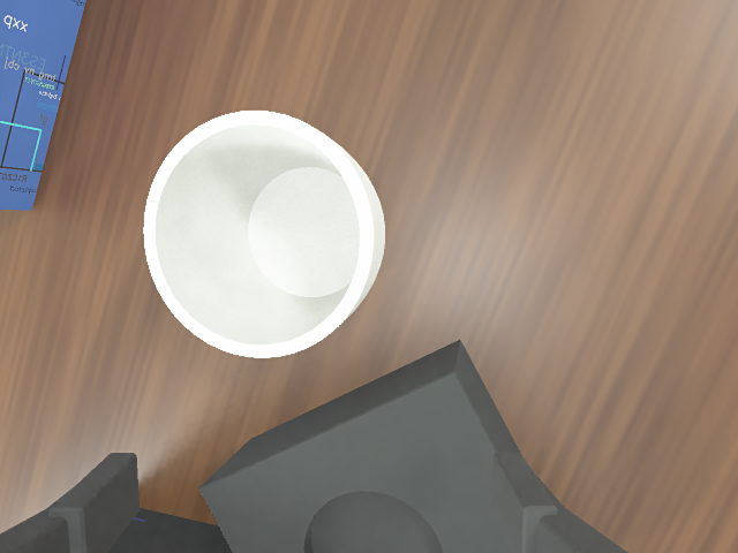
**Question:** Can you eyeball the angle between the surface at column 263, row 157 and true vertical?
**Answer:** Around 11°

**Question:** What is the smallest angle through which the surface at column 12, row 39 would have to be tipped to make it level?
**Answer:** Around 90°

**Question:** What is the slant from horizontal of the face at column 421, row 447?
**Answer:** Around 0°

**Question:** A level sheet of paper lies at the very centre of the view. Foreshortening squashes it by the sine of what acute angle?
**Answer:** Around 76°

